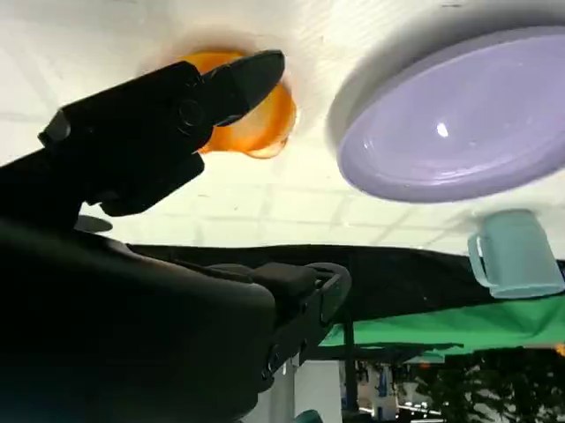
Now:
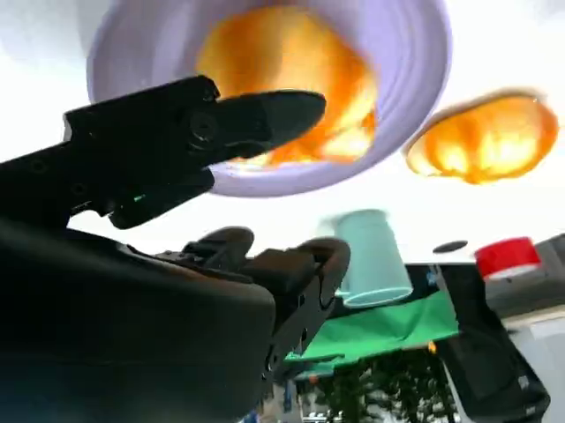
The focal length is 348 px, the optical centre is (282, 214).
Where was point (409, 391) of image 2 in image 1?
[525, 395]
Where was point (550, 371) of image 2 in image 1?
out of view
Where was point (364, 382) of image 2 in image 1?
[471, 379]
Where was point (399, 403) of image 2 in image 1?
[513, 406]
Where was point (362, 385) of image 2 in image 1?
[469, 381]
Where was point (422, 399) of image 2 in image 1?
[543, 407]
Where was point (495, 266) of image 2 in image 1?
out of view
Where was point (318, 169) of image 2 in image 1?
[483, 179]
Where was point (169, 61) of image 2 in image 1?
[388, 111]
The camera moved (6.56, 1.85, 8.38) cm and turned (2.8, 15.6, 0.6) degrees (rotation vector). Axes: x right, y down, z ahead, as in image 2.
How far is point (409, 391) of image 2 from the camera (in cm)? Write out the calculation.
Same point in image 1: (525, 395)
Lens distortion: small
With the camera's turn undone = (525, 395) rotated by (-2.8, -15.6, -0.6) degrees = (410, 389)
Parallax in y = 389 − 391 = -2 px, too small to triangulate
Depth ≈ 414.2 cm
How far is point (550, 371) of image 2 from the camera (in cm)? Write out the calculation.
Same point in image 1: out of view, so can't triangulate
Depth ≈ 188.0 cm
